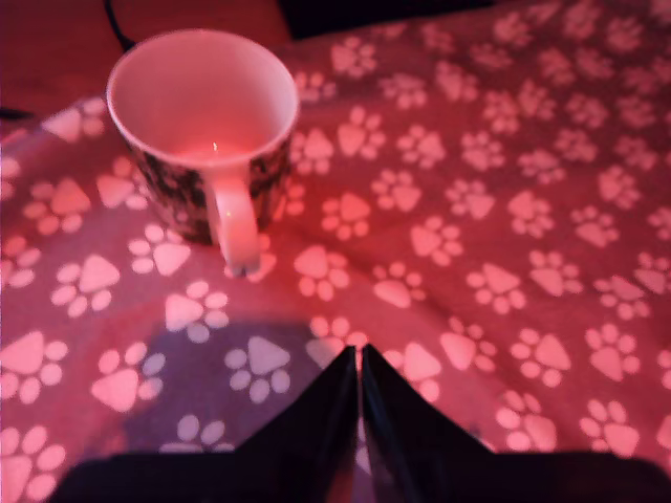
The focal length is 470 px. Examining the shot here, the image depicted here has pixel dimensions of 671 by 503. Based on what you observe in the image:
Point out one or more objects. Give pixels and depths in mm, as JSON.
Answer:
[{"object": "cup", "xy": [201, 116], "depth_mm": 263}]

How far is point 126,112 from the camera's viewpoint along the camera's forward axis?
0.21 m

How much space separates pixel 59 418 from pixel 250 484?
0.20 meters

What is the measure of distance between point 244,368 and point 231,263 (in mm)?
52

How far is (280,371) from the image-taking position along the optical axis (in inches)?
9.31

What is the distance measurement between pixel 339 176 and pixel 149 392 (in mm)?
164

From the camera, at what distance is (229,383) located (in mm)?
230

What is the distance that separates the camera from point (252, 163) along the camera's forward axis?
8.02 inches

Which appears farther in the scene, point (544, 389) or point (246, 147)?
point (246, 147)

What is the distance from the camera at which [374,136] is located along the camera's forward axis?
1.029 feet

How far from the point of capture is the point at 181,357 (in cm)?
23.2

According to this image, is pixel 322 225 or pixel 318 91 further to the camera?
pixel 318 91

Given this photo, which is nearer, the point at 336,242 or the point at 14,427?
the point at 14,427

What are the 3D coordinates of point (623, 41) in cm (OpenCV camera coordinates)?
(24.5, -18.5, 40.9)

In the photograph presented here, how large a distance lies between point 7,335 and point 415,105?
0.877ft

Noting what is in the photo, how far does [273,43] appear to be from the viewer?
0.35m

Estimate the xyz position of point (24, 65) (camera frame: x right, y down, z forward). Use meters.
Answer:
(-0.201, -0.122, 0.303)

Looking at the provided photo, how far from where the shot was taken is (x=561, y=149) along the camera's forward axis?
340 mm
